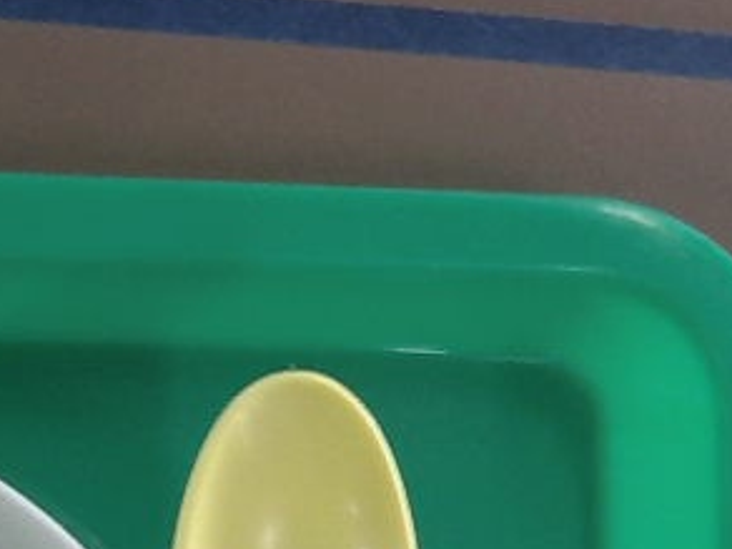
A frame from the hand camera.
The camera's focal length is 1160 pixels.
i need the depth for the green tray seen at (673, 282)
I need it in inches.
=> 8.3 inches.
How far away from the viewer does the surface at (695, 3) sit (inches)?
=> 10.2 inches.
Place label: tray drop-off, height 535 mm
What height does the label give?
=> The label gives a height of 535 mm.
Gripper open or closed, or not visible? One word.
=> Unseen
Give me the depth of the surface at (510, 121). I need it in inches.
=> 9.7 inches.
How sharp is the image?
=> Rather soft and slightly blurry.
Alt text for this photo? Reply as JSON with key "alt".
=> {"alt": "A yellow spoon-like object in a green tray on a brown surface with a blue stripe"}
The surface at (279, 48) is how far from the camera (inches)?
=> 9.5 inches.
